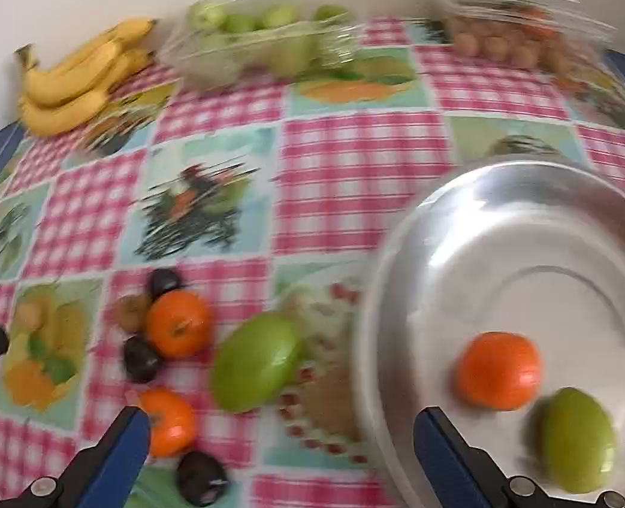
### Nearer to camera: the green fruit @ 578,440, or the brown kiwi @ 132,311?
The green fruit

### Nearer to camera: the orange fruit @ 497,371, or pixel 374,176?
The orange fruit @ 497,371

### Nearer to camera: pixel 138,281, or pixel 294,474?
Pixel 294,474

